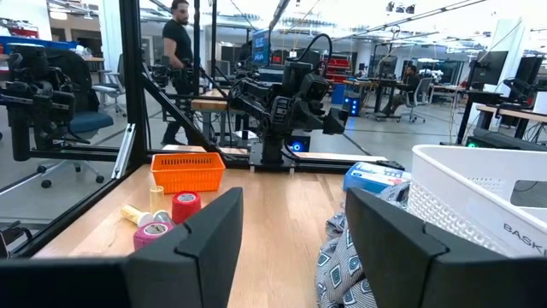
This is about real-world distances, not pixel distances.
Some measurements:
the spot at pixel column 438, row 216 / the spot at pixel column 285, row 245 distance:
29.6 cm.
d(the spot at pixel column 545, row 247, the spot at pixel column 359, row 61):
574.1 cm.
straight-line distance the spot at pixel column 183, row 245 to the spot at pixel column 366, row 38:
582.8 cm.
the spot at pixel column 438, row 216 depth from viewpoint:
18.8 cm.
